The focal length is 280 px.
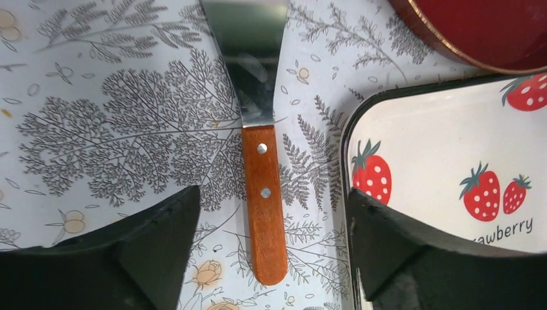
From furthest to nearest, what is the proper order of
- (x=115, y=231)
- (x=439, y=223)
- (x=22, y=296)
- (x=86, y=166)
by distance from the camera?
(x=439, y=223) > (x=86, y=166) > (x=115, y=231) > (x=22, y=296)

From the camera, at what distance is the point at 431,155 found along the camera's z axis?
242 mm

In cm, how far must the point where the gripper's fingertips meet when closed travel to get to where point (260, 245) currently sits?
6.4

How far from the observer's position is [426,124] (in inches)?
9.26

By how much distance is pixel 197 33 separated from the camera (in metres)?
0.18

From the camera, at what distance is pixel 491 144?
0.859 ft

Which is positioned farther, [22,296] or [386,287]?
[386,287]

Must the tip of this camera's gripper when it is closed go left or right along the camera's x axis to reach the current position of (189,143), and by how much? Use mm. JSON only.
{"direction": "left", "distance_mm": 54}

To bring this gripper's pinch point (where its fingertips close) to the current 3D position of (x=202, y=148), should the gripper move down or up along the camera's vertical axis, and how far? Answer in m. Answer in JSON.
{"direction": "up", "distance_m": 0.025}

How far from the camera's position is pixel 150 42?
0.17 metres

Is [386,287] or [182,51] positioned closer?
[386,287]

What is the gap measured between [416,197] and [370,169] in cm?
5.7

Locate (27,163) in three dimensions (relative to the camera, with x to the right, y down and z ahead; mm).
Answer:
(-144, 3, 160)

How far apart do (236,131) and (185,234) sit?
0.09 meters

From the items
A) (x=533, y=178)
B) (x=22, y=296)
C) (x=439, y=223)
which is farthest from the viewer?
(x=533, y=178)

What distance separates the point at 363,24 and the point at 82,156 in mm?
213

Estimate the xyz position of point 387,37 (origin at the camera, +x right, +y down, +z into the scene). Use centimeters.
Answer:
(8.8, -9.4, 21.5)

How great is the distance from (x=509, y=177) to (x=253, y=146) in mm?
267

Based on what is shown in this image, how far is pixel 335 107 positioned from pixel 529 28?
0.690 feet

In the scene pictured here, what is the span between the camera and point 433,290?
0.206 feet

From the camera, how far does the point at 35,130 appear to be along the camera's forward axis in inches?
6.24

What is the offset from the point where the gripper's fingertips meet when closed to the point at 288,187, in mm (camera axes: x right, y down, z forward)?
(13, 4, 61)

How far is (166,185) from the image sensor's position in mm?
184

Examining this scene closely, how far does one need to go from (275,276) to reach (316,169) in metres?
0.09

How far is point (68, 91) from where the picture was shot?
16.0cm

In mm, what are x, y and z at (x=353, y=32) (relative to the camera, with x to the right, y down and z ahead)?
(59, -94, 206)

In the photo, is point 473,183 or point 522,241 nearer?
point 473,183
